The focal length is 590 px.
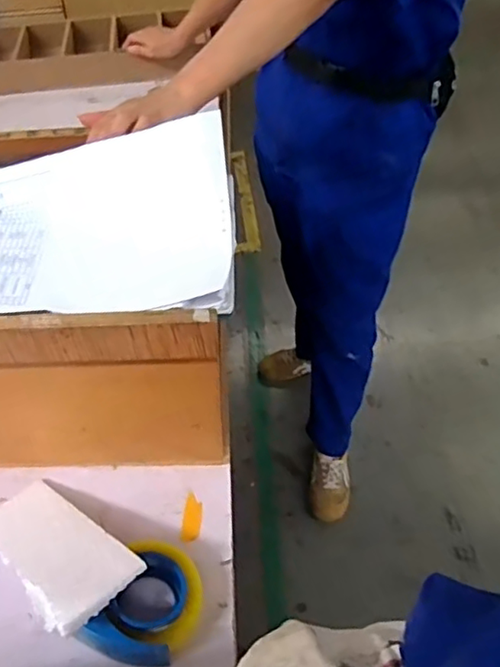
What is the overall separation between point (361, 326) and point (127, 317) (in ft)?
2.94

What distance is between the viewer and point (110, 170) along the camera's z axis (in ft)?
2.07

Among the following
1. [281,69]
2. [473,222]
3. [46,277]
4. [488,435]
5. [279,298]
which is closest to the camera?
[46,277]

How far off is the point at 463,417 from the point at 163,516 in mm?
1279

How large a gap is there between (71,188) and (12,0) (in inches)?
51.09

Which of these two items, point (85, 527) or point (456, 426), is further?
point (456, 426)

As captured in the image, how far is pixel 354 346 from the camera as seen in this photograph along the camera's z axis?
1.37 m

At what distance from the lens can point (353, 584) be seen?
4.837 ft

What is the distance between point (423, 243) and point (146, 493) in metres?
1.71

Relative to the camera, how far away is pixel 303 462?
1631 millimetres

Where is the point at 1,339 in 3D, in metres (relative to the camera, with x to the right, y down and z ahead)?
(-0.230, 0.007, 0.522)

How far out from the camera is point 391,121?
1046 millimetres

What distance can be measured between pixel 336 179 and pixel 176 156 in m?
0.56

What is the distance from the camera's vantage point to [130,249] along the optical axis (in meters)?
0.59

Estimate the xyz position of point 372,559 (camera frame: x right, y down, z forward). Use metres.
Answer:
(0.297, 0.565, 1.478)

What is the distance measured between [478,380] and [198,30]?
1.25 m

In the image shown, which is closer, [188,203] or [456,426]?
[188,203]

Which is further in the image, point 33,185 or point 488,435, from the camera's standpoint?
point 488,435

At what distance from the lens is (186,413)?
0.67 m

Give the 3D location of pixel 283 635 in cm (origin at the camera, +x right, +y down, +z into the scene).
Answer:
(2.0, 18.7, 35.8)

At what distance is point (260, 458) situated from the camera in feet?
5.29

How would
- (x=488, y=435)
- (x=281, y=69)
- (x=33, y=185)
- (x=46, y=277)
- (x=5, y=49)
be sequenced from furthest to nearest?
(x=488, y=435) → (x=5, y=49) → (x=281, y=69) → (x=33, y=185) → (x=46, y=277)

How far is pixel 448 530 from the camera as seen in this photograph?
1.53m
